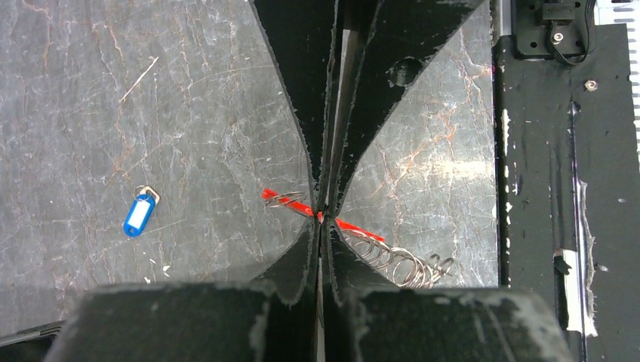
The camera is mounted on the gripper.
### Estimate the distance from the camera to the spot at pixel (158, 134). Report lengths in centimetres. Reply in plain English.
The spot at pixel (158, 134) sits about 36.4 centimetres away.

### Is the separation between the spot at pixel (270, 219) and the camera under 20 centimetres? Yes or no?
No.

### Quick sanity check: the spot at pixel (176, 263) more than 20 centimetres out from the camera? Yes or no?
Yes.

### Which one is closer to the lens, the spot at pixel (396, 50) or the spot at pixel (100, 136), in this image? Reply in plain English.
That's the spot at pixel (396, 50).

### Range to the spot at pixel (312, 26) (centimetres)? Reply in plain English.
7.2 centimetres or so.

